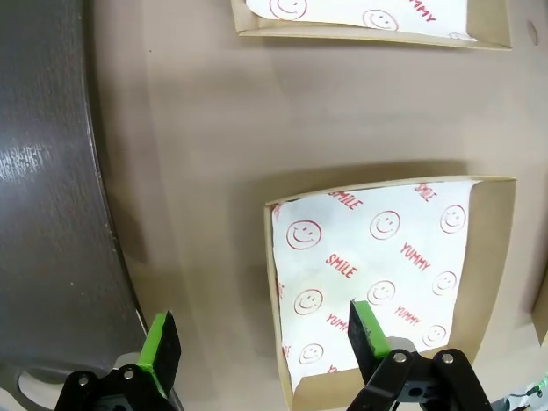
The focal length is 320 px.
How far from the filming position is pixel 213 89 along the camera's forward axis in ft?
0.485

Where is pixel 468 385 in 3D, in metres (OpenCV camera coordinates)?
(0.061, 0.055, 0.075)

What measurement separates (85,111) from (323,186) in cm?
13.3

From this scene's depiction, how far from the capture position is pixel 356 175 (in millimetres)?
165

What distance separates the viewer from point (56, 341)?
0.623 ft

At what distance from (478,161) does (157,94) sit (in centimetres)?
18.5

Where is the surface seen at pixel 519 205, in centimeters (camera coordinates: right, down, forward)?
(17.0, -0.1, 17.5)

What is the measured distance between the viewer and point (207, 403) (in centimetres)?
21.4

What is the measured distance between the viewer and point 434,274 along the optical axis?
185mm

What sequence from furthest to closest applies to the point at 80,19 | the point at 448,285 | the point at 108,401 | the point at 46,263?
the point at 448,285, the point at 46,263, the point at 80,19, the point at 108,401

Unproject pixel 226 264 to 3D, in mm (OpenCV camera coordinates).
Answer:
(-27, 34, 177)

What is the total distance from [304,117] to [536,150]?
164 millimetres

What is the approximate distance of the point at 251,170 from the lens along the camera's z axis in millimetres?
161

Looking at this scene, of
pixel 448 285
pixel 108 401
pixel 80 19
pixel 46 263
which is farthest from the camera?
pixel 448 285

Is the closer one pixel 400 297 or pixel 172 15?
pixel 172 15

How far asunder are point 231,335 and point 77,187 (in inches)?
5.16

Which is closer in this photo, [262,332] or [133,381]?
[133,381]

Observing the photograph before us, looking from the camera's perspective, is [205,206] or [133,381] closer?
[133,381]

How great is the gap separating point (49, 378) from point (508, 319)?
408mm

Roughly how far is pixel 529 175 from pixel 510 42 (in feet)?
0.333

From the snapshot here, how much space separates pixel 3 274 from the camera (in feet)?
0.560

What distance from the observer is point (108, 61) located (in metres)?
0.140

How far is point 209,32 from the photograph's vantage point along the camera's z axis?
139 millimetres
